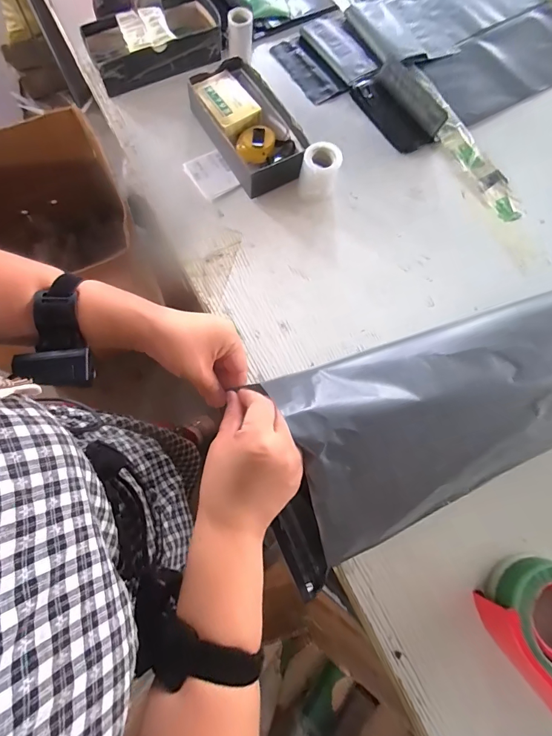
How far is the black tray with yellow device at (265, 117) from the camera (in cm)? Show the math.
Endpoints: (213, 71), (288, 183)
Actual size ≈ 21.1 cm
Size in pixels = √((288 − 213)² + (183 − 71)²) = 135 px
Focal length ≈ 370 px
Depth = focal length × actual size / size in pixels = 370 × 21.1 / 135 = 57.8 cm
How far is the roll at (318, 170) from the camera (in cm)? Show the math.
Endpoints: (326, 141), (314, 200)
Actual size ≈ 8.7 cm
Size in pixels = √((326 − 314)² + (200 − 141)²) = 60 px
Depth = focal length × actual size / size in pixels = 370 × 8.7 / 60 = 53.6 cm
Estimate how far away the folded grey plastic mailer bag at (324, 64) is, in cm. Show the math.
Endpoints: (301, 26), (350, 90)
Actual size ≈ 13.9 cm
Size in pixels = √((350 − 301)² + (90 − 26)²) = 81 px
Depth = focal length × actual size / size in pixels = 370 × 13.9 / 81 = 63.5 cm
